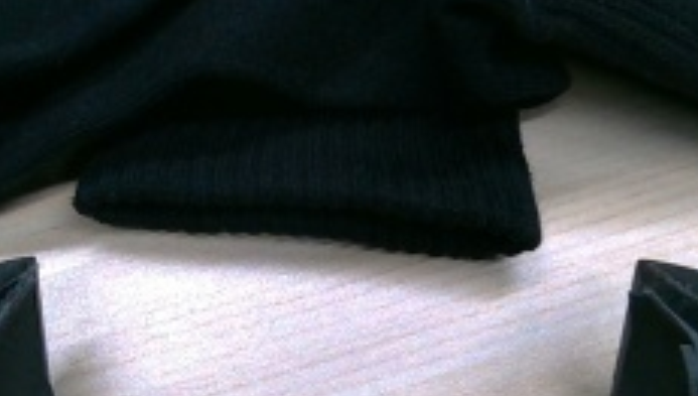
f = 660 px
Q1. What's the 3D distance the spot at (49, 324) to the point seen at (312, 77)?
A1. 0.063 metres

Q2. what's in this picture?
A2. a black knitted garment with a ribbed edge lies on a light wood-grain surface, with dark gripper fingers at the lower left and right.

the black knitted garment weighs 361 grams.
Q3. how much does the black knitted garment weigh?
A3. it weighs 361 grams.

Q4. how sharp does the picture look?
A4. a bit soft and grainy

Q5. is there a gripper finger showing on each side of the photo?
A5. yes, one on each side

